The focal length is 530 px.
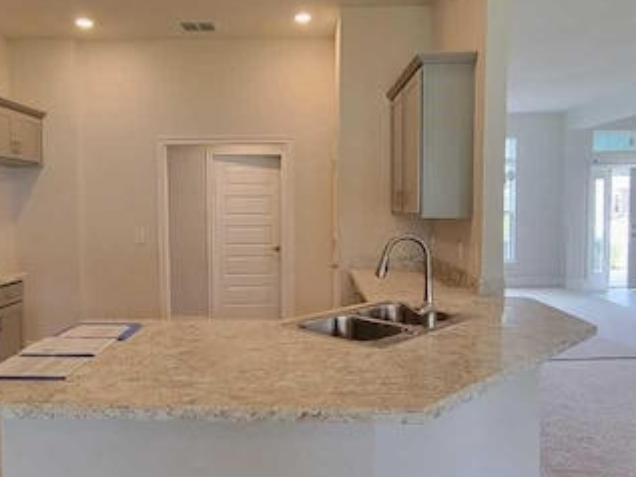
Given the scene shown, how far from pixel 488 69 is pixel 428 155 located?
560 mm

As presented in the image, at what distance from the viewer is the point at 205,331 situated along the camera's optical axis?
2089 mm

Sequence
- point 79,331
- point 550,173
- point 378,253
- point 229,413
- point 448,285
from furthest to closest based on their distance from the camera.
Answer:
point 550,173, point 378,253, point 448,285, point 79,331, point 229,413

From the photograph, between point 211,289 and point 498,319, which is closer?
point 498,319

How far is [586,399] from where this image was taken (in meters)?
3.98

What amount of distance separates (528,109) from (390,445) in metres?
8.24

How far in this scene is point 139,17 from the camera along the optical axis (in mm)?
4260

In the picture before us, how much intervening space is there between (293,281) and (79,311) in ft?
6.49

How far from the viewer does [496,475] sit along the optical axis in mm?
2282

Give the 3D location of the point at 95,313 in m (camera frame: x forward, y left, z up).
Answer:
(4.90, 2.08, -0.70)

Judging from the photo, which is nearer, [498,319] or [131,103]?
[498,319]

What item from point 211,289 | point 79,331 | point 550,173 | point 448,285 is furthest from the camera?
point 550,173

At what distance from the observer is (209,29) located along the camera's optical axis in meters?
4.59

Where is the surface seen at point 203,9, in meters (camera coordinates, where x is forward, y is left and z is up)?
(4.11, 0.90, 1.80)

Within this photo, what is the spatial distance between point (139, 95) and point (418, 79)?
2.85m

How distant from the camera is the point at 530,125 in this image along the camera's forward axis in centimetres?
907

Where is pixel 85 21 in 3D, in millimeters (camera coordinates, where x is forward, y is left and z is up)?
(4316, 1942, 1811)

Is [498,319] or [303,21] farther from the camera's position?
[303,21]

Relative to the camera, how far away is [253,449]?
1.64 metres

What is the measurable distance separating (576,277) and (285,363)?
856 centimetres

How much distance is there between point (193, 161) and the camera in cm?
589

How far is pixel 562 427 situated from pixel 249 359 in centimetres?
262

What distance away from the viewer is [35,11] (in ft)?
13.3
